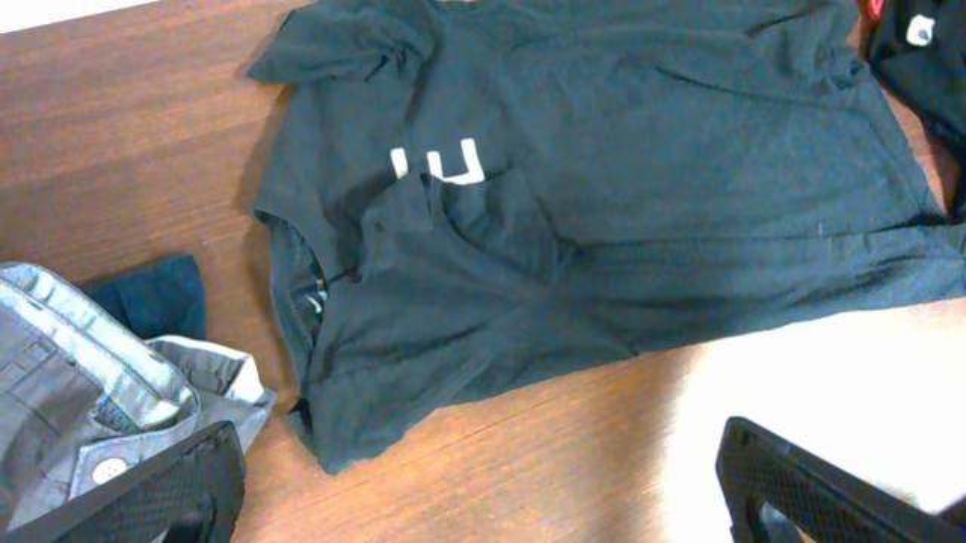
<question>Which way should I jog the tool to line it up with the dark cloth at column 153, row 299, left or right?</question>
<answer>left</answer>
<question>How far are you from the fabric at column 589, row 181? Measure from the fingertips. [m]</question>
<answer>0.409</answer>
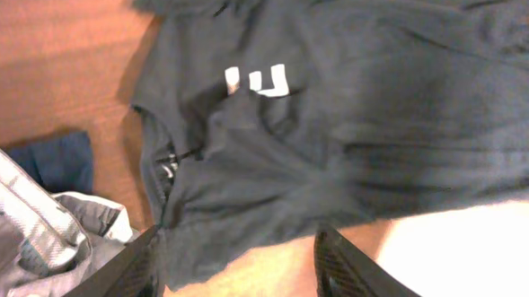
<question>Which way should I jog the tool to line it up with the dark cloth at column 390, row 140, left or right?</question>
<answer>right</answer>
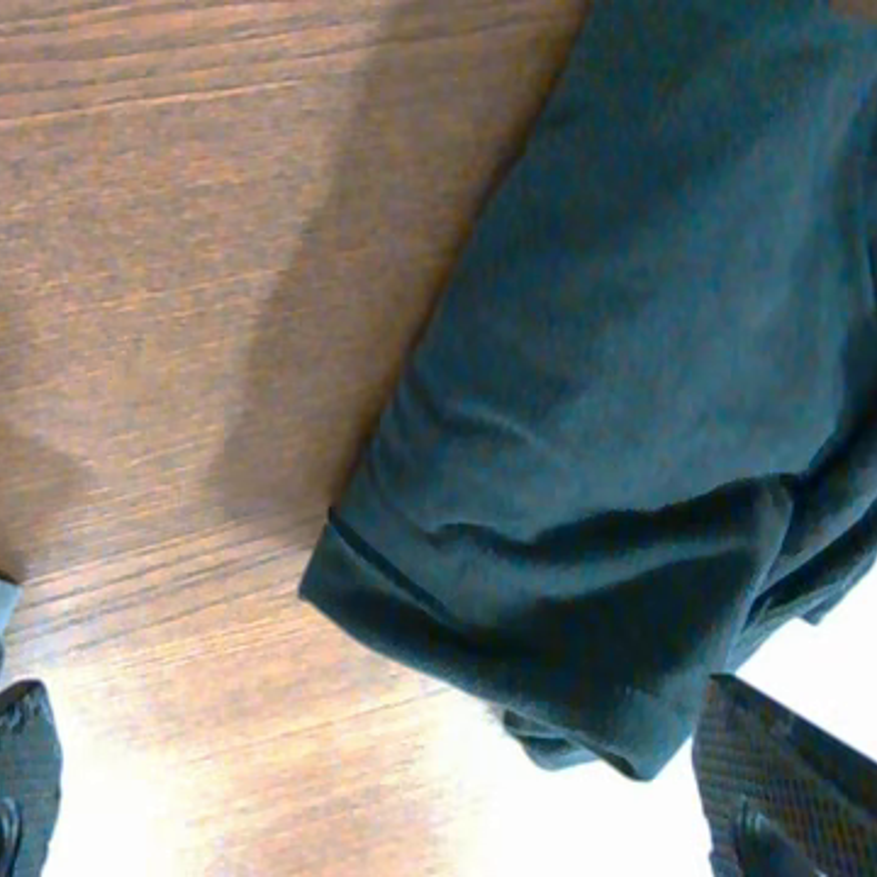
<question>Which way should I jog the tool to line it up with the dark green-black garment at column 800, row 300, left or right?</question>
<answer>right</answer>
